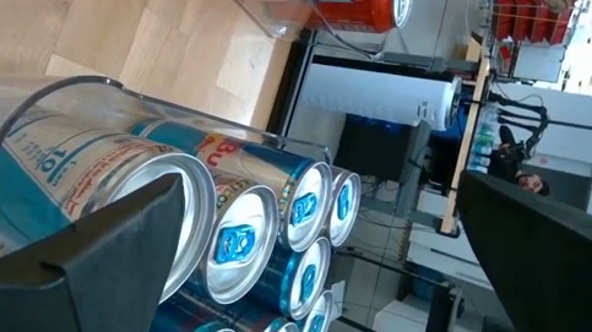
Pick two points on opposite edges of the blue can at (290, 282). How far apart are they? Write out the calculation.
True span ≈ 4.4 cm
Opposite edges: (275, 309), (314, 242)
Apparent span = √((314 − 275)² + (309 − 242)²) = 78 px
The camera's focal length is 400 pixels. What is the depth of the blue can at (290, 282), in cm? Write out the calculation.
Depth = focal length × true span ÷ apparent span = 400 × 4.4 ÷ 78 = 22.6 cm
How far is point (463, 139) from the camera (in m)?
2.92
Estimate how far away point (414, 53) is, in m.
3.58
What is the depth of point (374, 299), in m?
3.67
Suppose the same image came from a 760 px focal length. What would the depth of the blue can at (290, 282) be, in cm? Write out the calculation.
Depth = focal length × true span ÷ apparent span = 760 × 4.4 ÷ 78 = 42.9 cm
